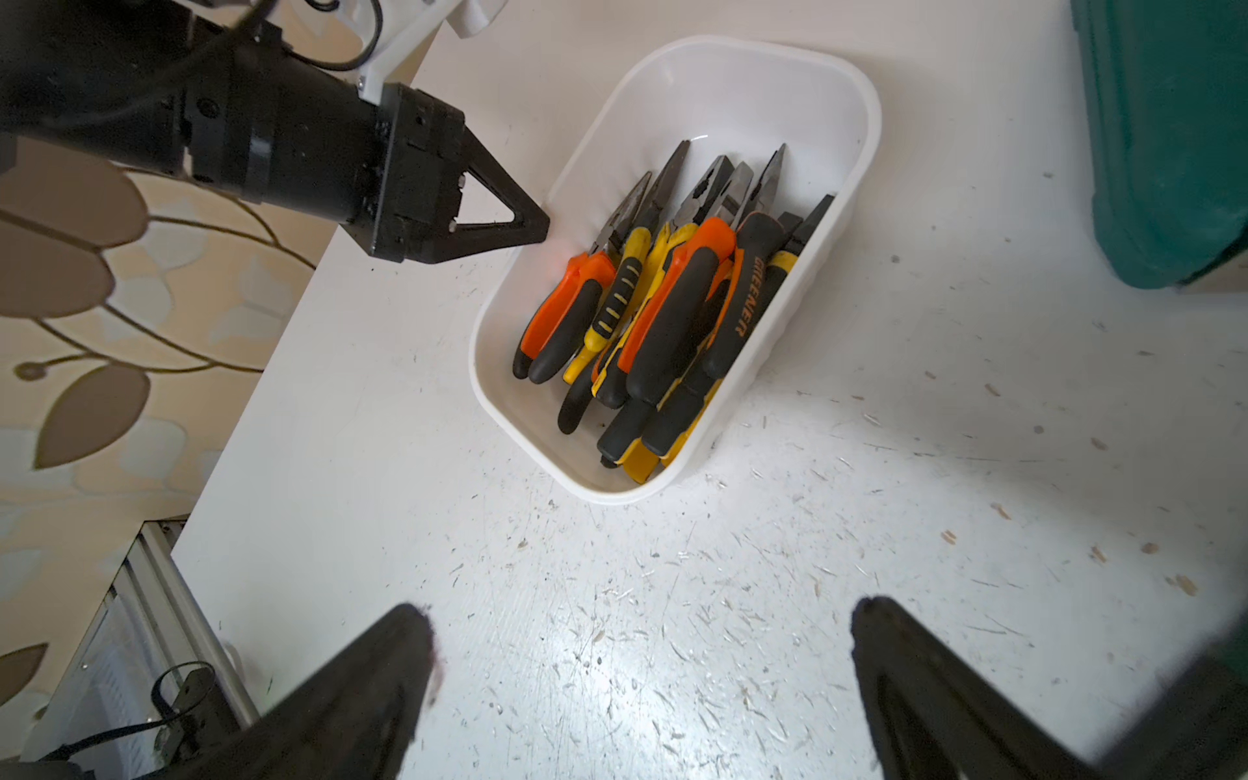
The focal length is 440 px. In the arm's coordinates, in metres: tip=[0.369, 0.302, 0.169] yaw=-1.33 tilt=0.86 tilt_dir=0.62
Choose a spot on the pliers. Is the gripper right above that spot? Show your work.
Pliers: pixel (667, 303)
Where the gripper would land: (750, 575)
Error right in the image ≈ -0.022 m
Error up in the image ≈ 0.122 m
Image right, in the arm's axes = (cos(yaw), sin(yaw)) = (cos(-1.33), sin(-1.33)) = (0.238, -0.971)
Image up, in the arm's axes = (-sin(yaw), cos(yaw)) = (0.971, 0.238)
Move = error right · image right + error up · image up = -0.022 · (0.238, -0.971) + 0.122 · (0.971, 0.238) = (0.113, 0.050) m
Target = tip + move = (0.369, 0.302) + (0.113, 0.050) = (0.482, 0.352) m
Distance to move = √(0.113² + 0.050²) = 0.124 m
Lined up (within 0.02 m)? 0.124 ≥ 0.02, so no
